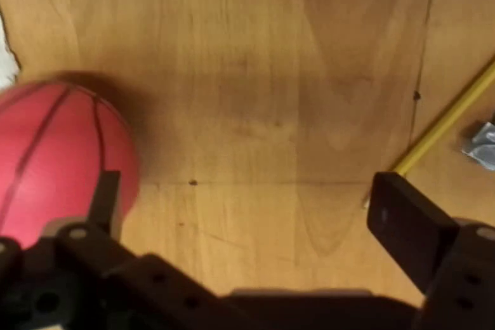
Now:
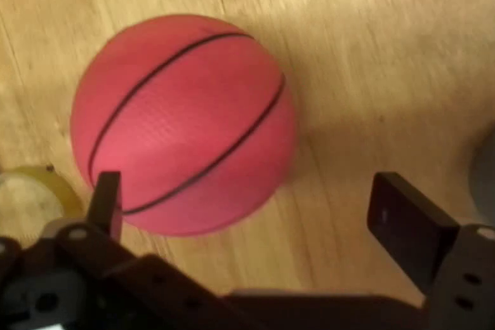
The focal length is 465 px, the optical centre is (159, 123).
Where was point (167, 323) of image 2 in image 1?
on the gripper
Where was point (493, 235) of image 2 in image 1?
on the gripper
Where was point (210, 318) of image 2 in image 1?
on the gripper
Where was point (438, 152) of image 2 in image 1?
out of view
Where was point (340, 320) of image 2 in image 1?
on the gripper
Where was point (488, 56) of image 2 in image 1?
out of view
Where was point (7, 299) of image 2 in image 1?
on the gripper
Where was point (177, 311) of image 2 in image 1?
on the gripper
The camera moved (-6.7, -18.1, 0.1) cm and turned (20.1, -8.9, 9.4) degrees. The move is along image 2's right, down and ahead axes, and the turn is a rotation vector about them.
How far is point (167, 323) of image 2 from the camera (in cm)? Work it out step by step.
Match in image 1: it moves with the camera, so can't triangulate
Estimated depth ≈ 8.0 cm
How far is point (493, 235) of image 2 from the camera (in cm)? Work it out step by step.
Match in image 1: it moves with the camera, so can't triangulate
Estimated depth ≈ 11.5 cm
